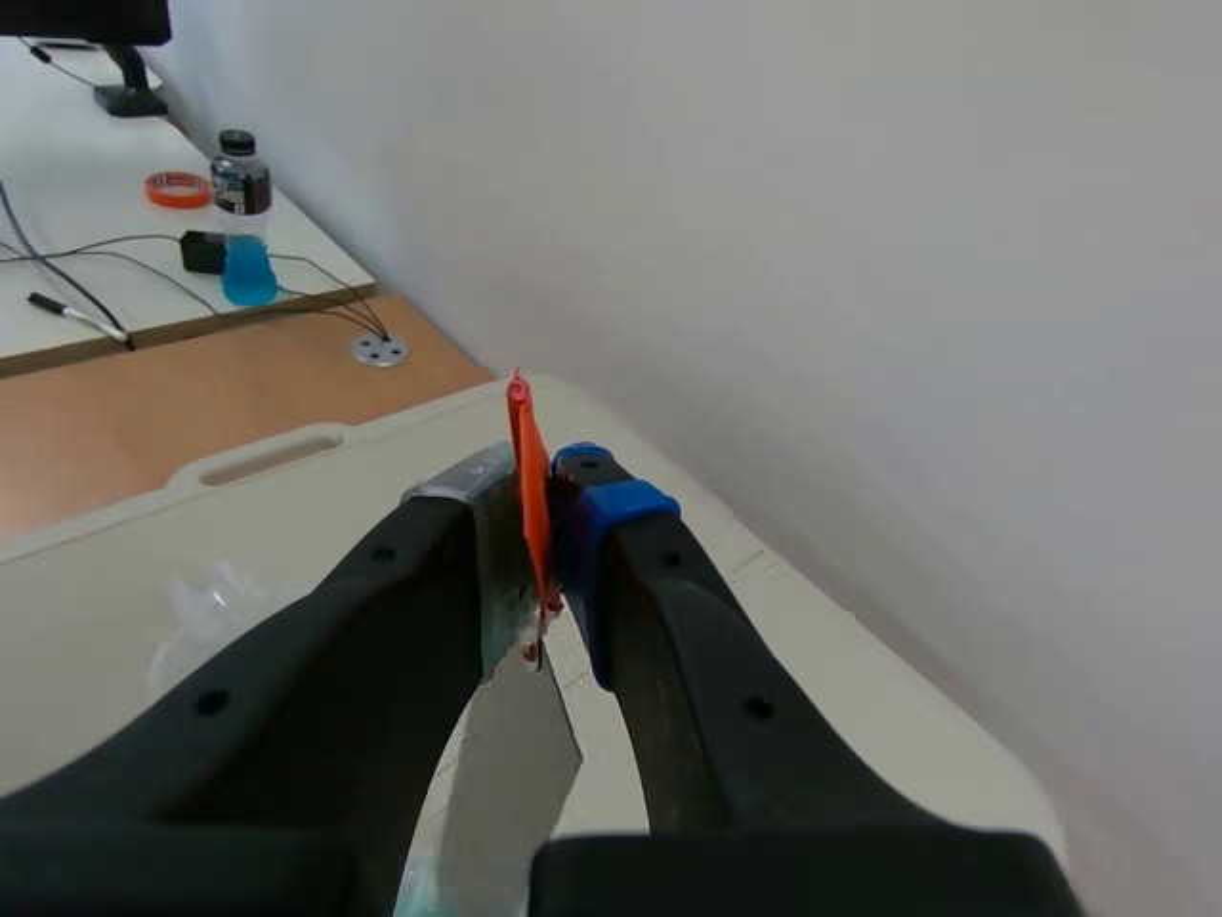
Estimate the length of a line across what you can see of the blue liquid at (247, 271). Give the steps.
Actual size ≈ 9.0 cm
Edges: (243, 235), (252, 304)
Size in the image = √((252 - 243)² + (304 - 235)²) = 70 px
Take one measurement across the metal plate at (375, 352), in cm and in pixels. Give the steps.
Actual size ≈ 7.3 cm
Edges: (352, 350), (407, 350)
Size in the image = 407 - 352 = 55 px
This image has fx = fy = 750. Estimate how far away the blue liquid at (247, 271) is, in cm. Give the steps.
Distance from the camera = focal length · actual size / size in the image = 750 · 9.0 / 70 = 96.4 cm
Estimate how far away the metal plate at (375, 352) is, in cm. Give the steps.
Distance from the camera = focal length · actual size / size in the image = 750 · 7.3 / 55 = 99.5 cm
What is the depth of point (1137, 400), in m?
0.511
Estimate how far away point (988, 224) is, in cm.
53.9
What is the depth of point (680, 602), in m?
0.081
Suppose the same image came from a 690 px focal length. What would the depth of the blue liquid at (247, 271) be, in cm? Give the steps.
Distance from the camera = focal length · actual size / size in the image = 690 · 9.0 / 70 = 88.7 cm
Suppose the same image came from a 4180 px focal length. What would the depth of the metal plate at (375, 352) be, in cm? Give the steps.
Distance from the camera = focal length · actual size / size in the image = 4180 · 7.3 / 55 = 554.8 cm
